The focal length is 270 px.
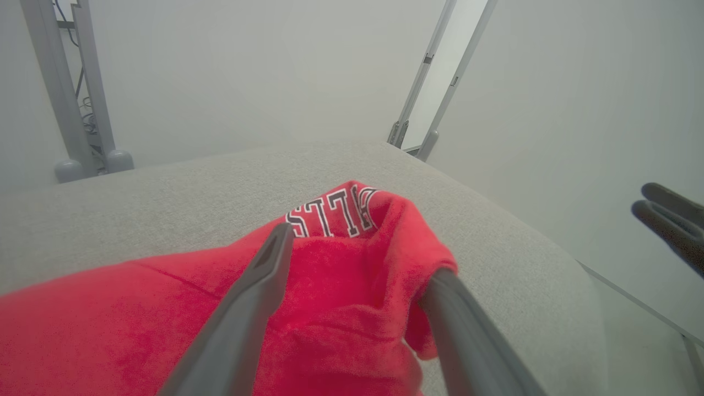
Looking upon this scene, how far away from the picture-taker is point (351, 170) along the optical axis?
1.276 ft

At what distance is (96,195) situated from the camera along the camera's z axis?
0.22 metres

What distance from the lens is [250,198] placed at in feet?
0.89

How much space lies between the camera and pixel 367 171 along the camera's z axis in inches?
15.80

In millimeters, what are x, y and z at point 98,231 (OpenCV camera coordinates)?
(-180, 24, 187)

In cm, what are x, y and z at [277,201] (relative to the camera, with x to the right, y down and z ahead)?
(-7.4, 0.4, 27.6)

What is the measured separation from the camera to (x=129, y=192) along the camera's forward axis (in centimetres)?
23.1

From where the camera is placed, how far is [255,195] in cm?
27.5

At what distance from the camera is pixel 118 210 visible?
209 mm

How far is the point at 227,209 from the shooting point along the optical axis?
247mm

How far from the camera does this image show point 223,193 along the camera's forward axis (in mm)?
263

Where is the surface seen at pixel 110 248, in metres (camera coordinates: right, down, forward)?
(-0.164, 0.034, 0.178)

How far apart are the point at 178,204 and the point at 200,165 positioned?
75 millimetres
